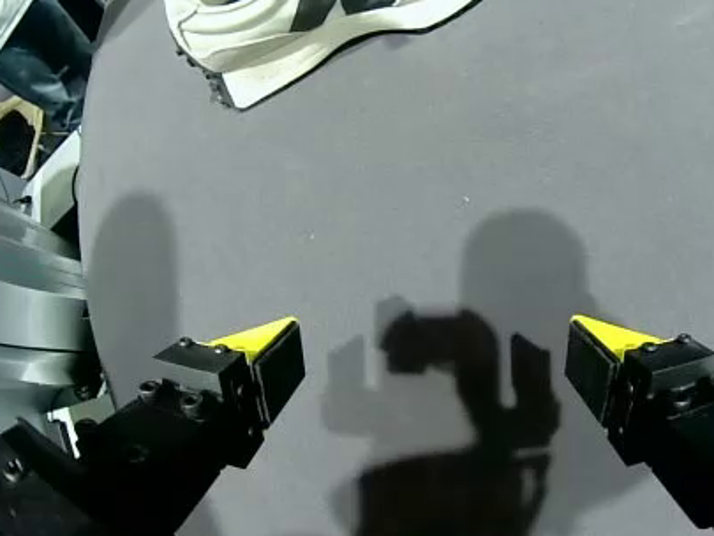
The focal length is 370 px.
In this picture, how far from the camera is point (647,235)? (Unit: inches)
~7.0 inches
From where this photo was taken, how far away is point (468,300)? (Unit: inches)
~8.2 inches
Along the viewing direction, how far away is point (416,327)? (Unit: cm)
~21.4 centimetres
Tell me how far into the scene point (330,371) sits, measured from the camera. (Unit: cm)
~22.6 centimetres
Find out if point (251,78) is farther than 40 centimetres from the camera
No
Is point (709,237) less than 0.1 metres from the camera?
No
